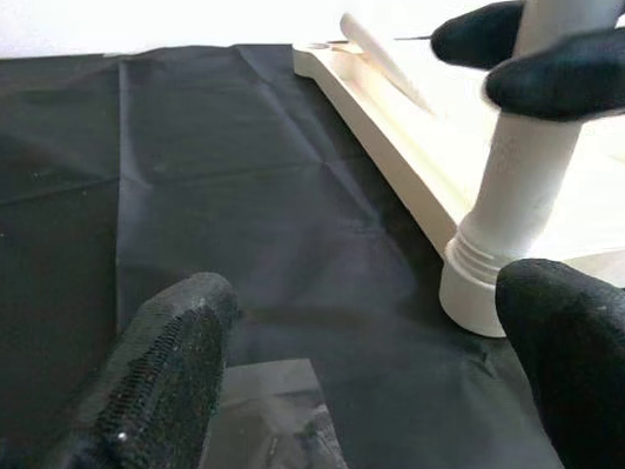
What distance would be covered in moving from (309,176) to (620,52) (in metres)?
0.26

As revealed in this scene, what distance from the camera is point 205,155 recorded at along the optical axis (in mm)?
408

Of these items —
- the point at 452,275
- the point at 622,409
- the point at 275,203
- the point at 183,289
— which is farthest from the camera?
the point at 275,203

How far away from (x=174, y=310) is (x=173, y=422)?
18mm

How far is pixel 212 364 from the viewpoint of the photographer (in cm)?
8.4

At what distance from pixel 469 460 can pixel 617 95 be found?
0.15 metres

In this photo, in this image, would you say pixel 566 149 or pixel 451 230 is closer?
pixel 566 149

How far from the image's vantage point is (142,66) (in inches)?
23.47

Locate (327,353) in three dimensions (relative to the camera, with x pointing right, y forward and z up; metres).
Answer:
(0.007, 0.233, -0.058)

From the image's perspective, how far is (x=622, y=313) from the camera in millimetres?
68

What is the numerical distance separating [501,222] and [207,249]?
0.18m

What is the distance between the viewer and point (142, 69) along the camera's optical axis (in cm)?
58.6

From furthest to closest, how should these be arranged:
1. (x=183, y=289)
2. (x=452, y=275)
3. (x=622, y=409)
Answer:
(x=452, y=275), (x=183, y=289), (x=622, y=409)

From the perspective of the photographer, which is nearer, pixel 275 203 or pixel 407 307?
pixel 407 307

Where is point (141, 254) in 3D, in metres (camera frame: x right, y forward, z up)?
(-0.105, 0.297, -0.012)

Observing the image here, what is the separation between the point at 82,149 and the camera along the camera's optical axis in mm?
412

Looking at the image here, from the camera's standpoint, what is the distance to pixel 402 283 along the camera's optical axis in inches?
10.86

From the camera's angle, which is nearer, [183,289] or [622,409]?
[622,409]

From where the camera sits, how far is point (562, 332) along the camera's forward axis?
0.07 metres

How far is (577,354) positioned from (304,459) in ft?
0.47

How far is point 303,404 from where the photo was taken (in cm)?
20.7

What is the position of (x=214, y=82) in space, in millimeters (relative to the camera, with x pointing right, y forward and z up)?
(-115, 562, 178)

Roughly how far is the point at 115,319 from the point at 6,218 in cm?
14.1
